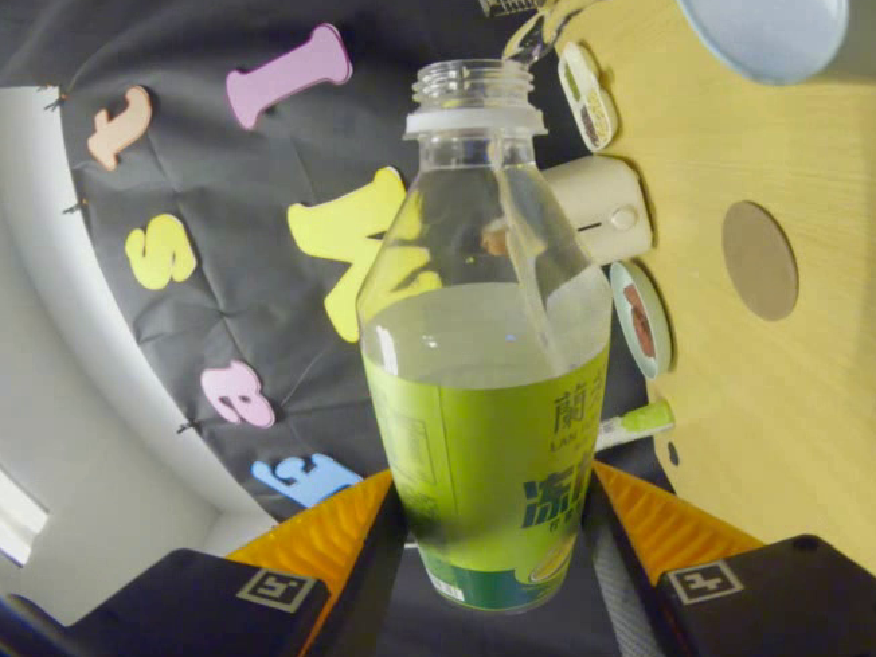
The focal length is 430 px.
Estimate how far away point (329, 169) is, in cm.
76.0
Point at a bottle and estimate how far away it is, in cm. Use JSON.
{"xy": [487, 307], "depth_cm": 8.1}
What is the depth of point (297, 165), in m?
0.758
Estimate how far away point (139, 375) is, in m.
1.059
